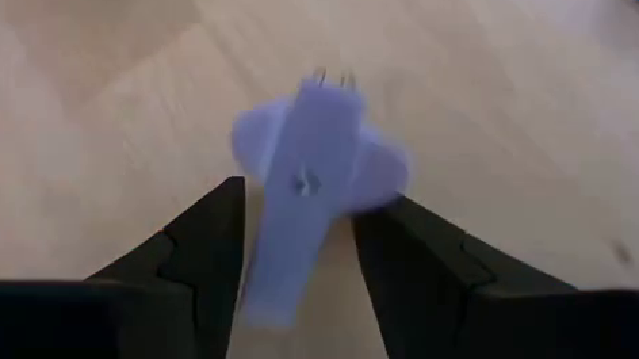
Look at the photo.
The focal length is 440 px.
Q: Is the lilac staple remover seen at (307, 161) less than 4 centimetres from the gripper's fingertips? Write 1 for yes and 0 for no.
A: 1
